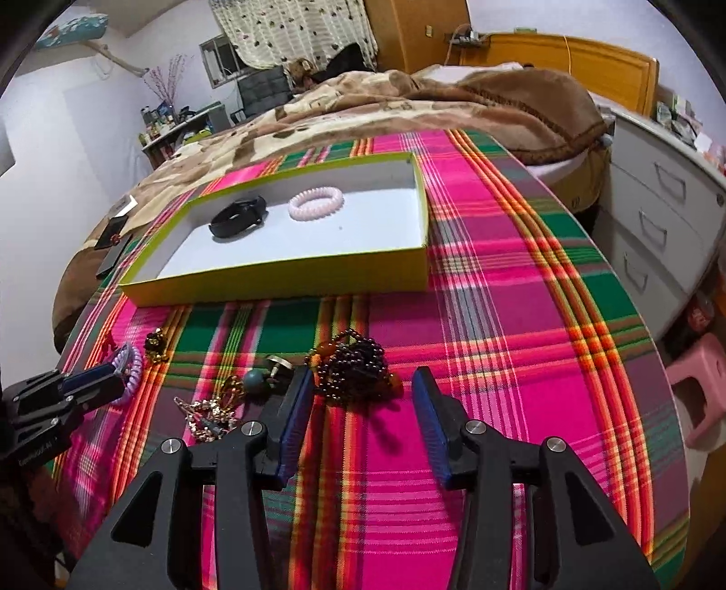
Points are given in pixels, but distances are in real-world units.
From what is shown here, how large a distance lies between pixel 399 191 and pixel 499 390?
0.20m

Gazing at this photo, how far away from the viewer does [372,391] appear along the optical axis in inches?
4.83

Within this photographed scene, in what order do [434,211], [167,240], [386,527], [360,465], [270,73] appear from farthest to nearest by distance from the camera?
[270,73] → [167,240] → [434,211] → [360,465] → [386,527]

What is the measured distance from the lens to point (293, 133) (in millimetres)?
713

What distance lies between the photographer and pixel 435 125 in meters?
0.56

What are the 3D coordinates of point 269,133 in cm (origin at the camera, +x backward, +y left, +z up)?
(-83.0, 32.8, 61.8)

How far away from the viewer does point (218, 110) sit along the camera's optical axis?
1.79 meters

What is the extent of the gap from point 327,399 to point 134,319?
0.733 feet

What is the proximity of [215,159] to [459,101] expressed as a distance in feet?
2.73

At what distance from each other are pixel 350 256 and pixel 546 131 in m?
0.68

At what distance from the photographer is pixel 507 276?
15.8cm

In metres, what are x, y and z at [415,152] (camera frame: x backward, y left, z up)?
(-0.314, -0.070, 0.194)

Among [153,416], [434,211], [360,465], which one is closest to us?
[360,465]

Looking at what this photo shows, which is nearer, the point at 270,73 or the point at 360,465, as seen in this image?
the point at 360,465

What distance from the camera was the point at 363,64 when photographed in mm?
1803

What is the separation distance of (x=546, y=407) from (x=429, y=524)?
0.243 ft

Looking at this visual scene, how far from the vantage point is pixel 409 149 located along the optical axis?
0.33 meters

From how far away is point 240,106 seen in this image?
6.338 feet

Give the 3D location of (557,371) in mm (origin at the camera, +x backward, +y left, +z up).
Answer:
(-113, -99, -33)

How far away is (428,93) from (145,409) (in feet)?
3.95

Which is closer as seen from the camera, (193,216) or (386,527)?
(386,527)

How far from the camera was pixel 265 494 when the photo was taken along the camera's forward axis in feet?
0.33

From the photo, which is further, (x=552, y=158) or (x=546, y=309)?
(x=552, y=158)
